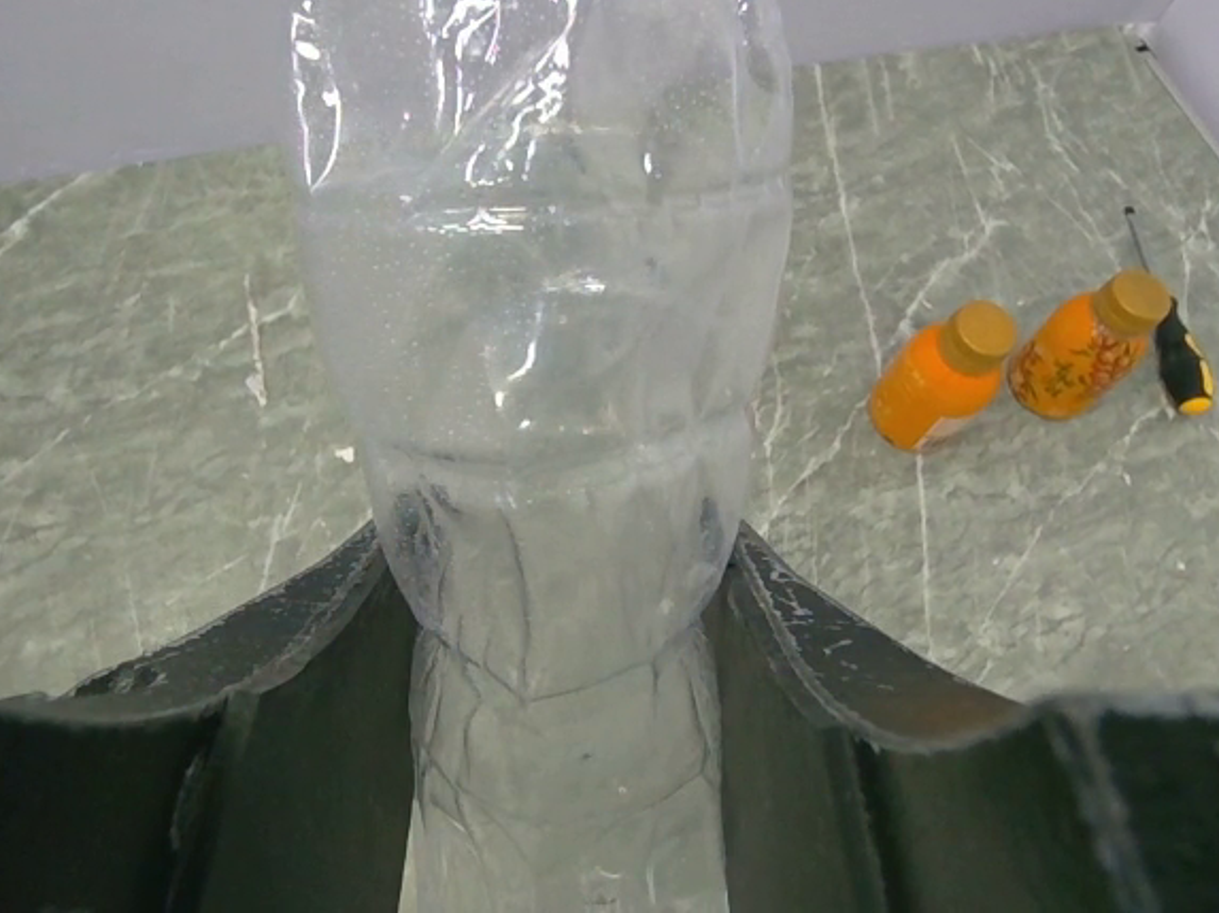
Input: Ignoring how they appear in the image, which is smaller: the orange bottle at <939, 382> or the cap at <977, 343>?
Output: the cap
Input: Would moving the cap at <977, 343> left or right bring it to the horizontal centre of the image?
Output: left
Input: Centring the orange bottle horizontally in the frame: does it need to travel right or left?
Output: left
